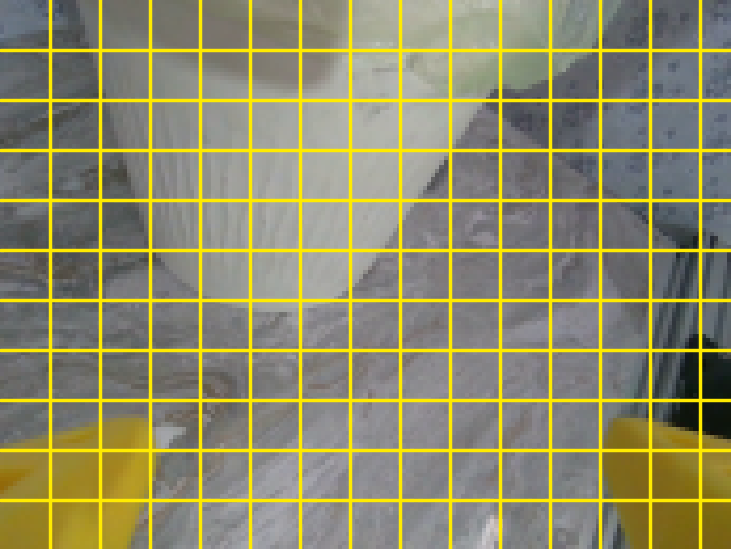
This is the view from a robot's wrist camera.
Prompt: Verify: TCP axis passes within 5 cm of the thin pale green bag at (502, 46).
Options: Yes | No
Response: No

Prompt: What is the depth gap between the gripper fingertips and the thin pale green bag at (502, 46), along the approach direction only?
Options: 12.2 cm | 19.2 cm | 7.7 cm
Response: 12.2 cm

